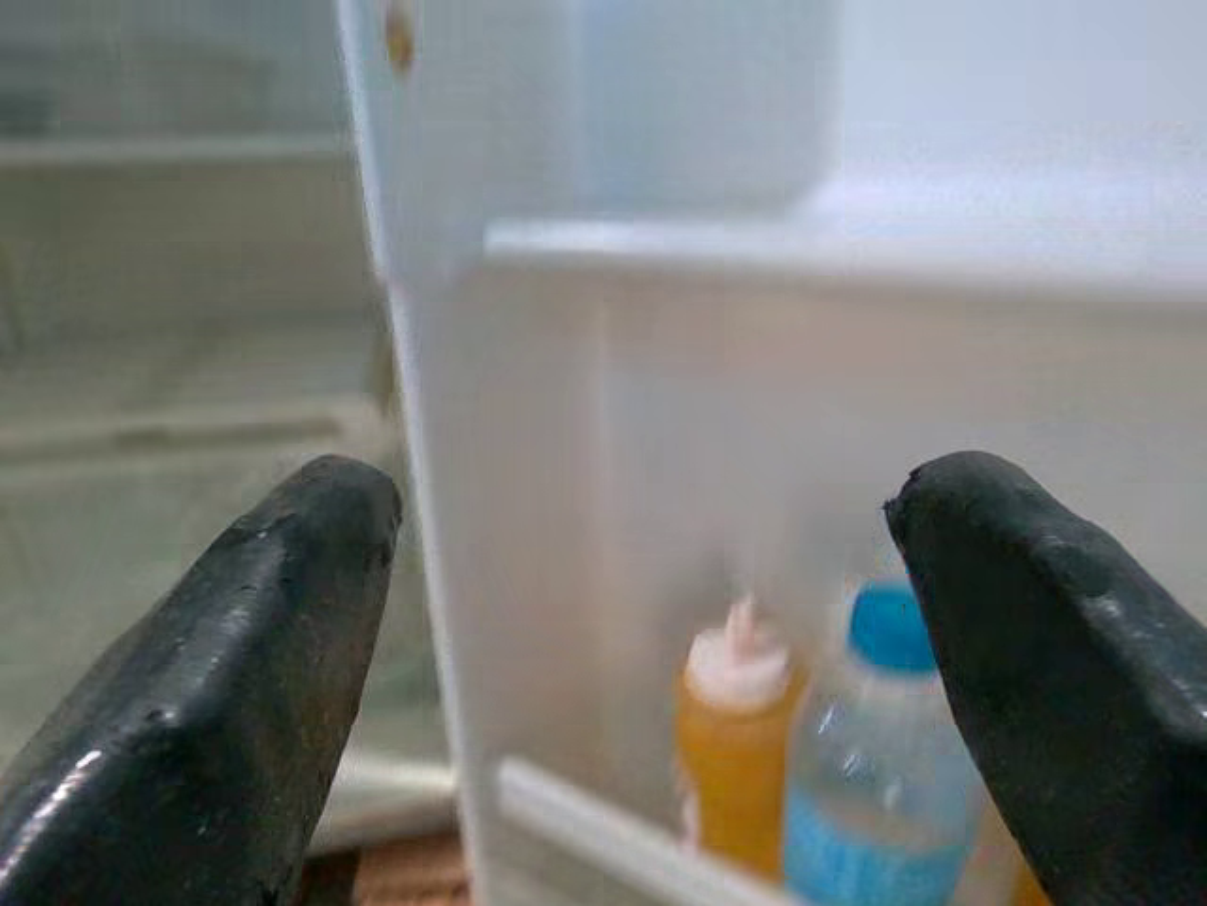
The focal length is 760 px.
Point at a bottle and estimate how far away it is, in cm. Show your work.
Pixel: (740, 684)
Edge pixels: (720, 854), (750, 599)
Size in the image = √((750 - 720)² + (854 - 599)²) = 257 px
Physical size ≈ 9.0 cm
Depth = focal length · physical size / size in the image = 760 · 9.0 / 257 = 26.6 cm
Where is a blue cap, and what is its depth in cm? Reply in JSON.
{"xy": [881, 623], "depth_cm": 20.6}
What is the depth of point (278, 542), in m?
0.071
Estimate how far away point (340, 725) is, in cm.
8.1
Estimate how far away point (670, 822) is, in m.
0.293
